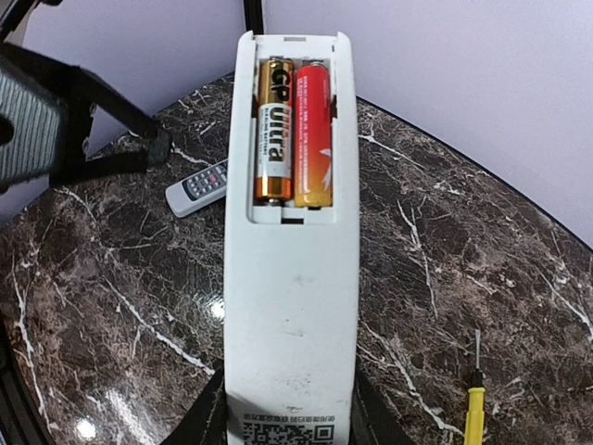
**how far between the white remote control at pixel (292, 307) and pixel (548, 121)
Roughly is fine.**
I'd say 51 centimeters.

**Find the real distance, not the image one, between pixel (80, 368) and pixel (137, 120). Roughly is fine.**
Best guess: 32 centimeters.

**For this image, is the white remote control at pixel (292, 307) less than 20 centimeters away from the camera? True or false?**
true

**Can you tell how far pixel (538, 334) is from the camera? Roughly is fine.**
I'd say 30 centimeters.

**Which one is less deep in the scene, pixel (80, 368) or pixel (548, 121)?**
The closer one is pixel (80, 368).

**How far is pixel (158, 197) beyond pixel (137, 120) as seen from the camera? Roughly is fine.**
Pixel (158, 197) is 30 centimeters farther back.

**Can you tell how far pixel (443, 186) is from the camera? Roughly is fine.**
Looks like 43 centimeters.

